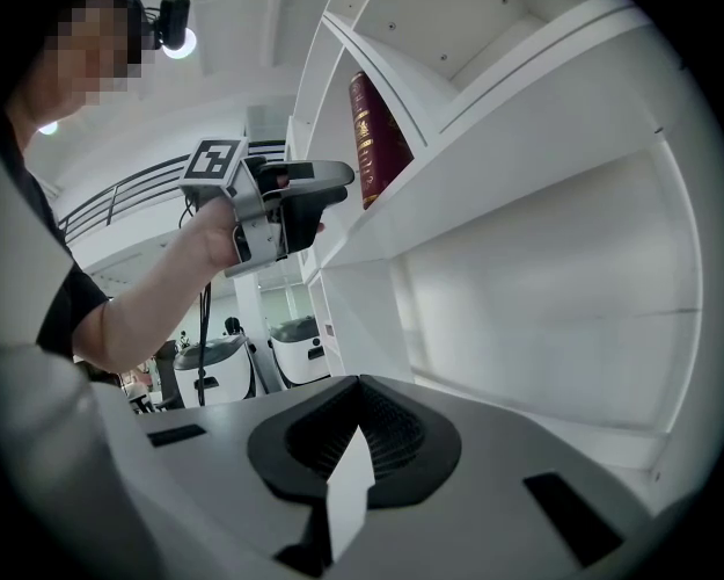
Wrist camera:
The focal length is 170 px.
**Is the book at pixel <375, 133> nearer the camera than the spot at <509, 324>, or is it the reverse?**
The book at pixel <375, 133>.

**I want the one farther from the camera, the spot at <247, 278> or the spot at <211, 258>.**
The spot at <247, 278>.

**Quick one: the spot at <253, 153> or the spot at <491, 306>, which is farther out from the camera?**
The spot at <253, 153>.

